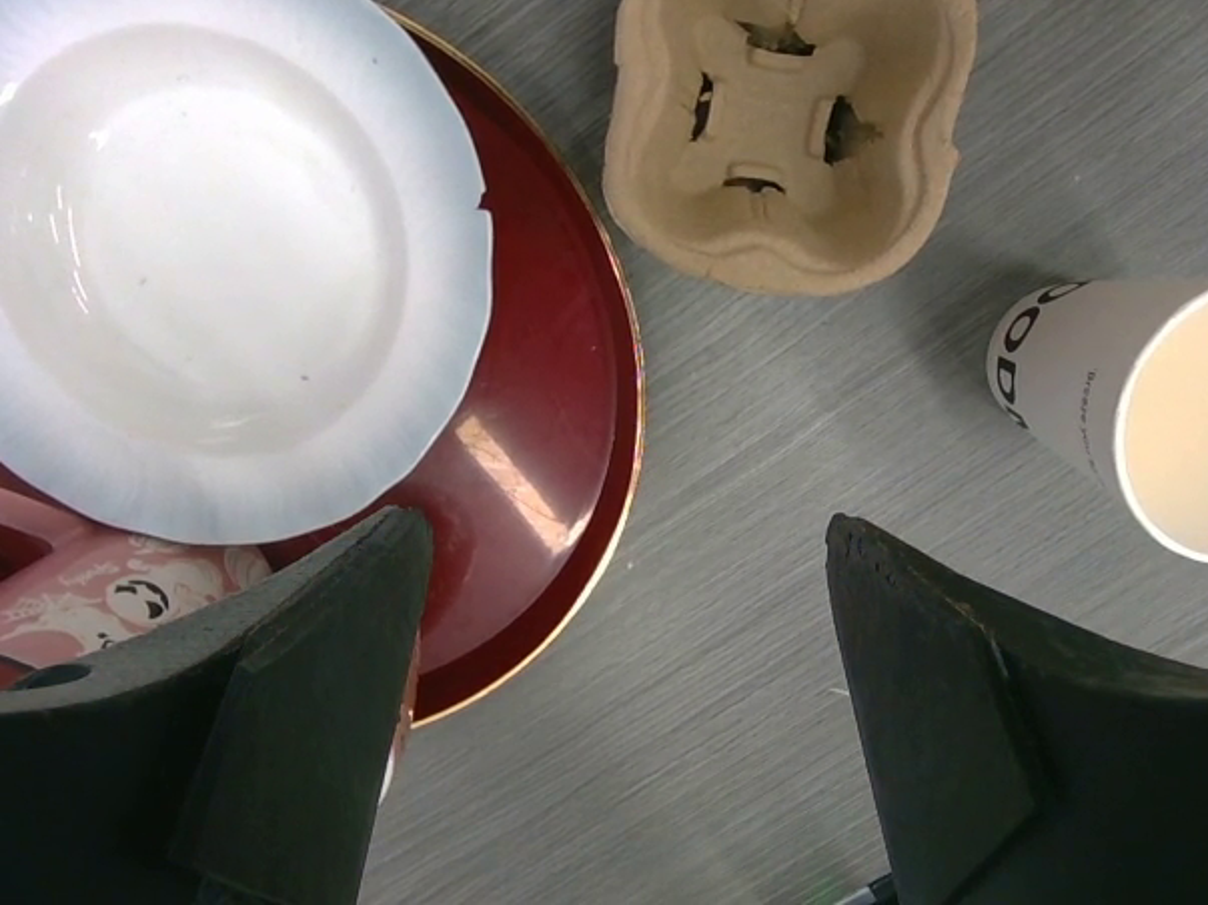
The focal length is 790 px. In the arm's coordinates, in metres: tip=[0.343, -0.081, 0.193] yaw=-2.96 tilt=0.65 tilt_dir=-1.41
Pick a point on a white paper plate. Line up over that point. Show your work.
White paper plate: pixel (247, 233)
Going straight down, the gripper lands at: (624, 382)
Offset right in the picture: about -0.139 m
Offset up in the picture: about 0.056 m
Picture right, in the arm's axes = (cos(yaw), sin(yaw)) = (cos(-2.96), sin(-2.96)) = (-0.984, -0.181)
Picture up, in the arm's axes = (-sin(yaw), cos(yaw)) = (0.181, -0.984)
Move = offset right * picture right + offset up * picture up = -0.139 * (-0.984, -0.181) + 0.056 * (0.181, -0.984) = (0.147, -0.030) m
Target = tip + move = (0.343, -0.081) + (0.147, -0.030) = (0.490, -0.111) m
Distance to move = sqrt(0.147^2 + (-0.030)^2) = 0.150 m
Lined up to begin with (within 0.02 m)? 0.150 >= 0.02, so no
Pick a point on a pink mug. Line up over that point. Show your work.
Pink mug: pixel (101, 585)
Going straight down, the gripper lands at: (624, 382)
Offset right in the picture: about -0.171 m
Offset up in the picture: about -0.056 m
Picture right, in the arm's axes = (cos(yaw), sin(yaw)) = (cos(-2.96), sin(-2.96)) = (-0.984, -0.181)
Picture up, in the arm's axes = (-sin(yaw), cos(yaw)) = (0.181, -0.984)
Move = offset right * picture right + offset up * picture up = -0.171 * (-0.984, -0.181) + (-0.056) * (0.181, -0.984) = (0.158, 0.086) m
Target = tip + move = (0.343, -0.081) + (0.158, 0.086) = (0.501, 0.005) m
Distance to move = sqrt(0.158^2 + 0.086^2) = 0.180 m
Lined up to begin with (within 0.02 m)? 0.180 >= 0.02, so no
